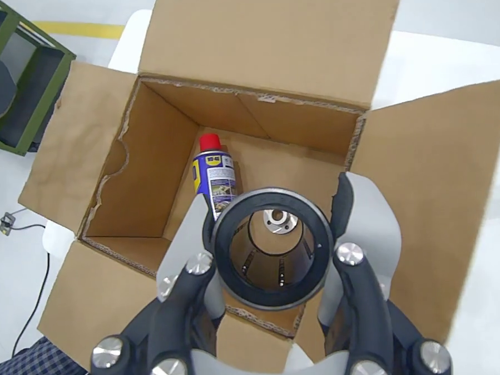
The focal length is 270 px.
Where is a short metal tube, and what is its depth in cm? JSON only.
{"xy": [268, 295], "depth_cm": 10.8}
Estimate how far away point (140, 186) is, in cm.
40.0
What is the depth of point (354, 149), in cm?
26.0
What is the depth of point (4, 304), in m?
1.283
